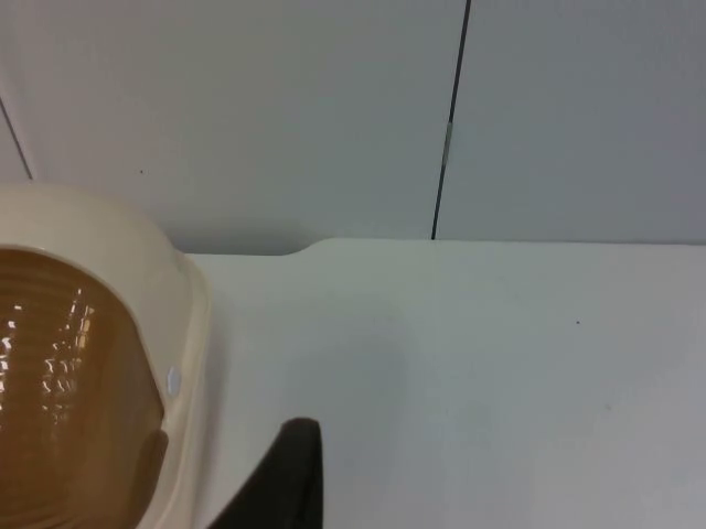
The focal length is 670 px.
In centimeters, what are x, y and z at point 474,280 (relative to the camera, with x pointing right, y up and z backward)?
(12.4, 0.3, -68.0)

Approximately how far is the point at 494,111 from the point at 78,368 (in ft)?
1.342

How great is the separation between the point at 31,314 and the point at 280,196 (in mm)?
363

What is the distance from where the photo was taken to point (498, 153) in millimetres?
624

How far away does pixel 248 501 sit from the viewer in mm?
85

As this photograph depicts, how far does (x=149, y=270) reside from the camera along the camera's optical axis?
0.380m

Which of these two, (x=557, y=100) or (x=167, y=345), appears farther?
(x=557, y=100)

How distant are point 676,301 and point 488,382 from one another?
0.733 ft

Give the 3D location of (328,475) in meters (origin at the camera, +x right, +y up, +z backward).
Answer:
(-0.019, -0.150, -0.524)

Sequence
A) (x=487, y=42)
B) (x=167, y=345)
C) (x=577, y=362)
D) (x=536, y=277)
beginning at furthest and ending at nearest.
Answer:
1. (x=536, y=277)
2. (x=577, y=362)
3. (x=487, y=42)
4. (x=167, y=345)

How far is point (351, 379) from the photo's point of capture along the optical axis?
589 millimetres

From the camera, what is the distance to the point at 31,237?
0.324 metres

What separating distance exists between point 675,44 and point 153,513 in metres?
0.508

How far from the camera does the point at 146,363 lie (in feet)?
1.224

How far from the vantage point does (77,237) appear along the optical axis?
1.111 feet

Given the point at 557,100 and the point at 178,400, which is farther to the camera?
the point at 557,100

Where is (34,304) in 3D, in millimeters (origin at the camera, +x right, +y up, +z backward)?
(-154, -10, -330)

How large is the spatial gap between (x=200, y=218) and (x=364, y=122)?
0.681 feet

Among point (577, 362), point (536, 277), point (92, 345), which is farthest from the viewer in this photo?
point (536, 277)

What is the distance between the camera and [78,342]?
13.27 inches

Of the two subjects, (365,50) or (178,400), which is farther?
(365,50)

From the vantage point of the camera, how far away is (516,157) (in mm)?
628

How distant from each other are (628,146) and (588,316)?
162 millimetres
